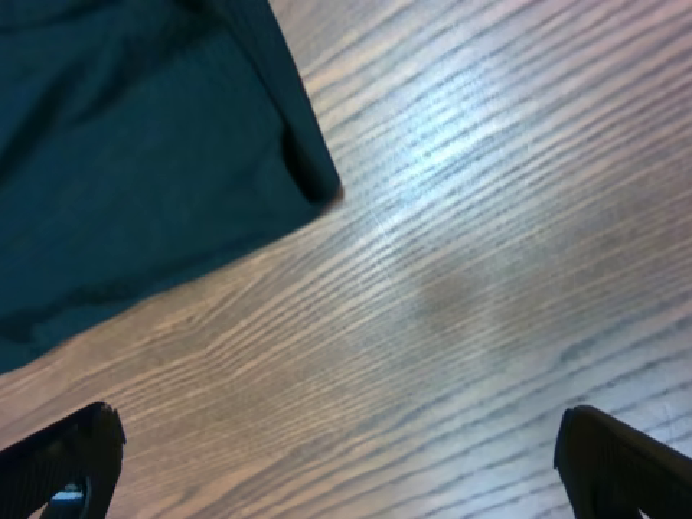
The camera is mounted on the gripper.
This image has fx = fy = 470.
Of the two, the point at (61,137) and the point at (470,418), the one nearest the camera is the point at (470,418).
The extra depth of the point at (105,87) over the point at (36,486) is 188 mm.
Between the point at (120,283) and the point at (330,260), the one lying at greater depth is the point at (120,283).
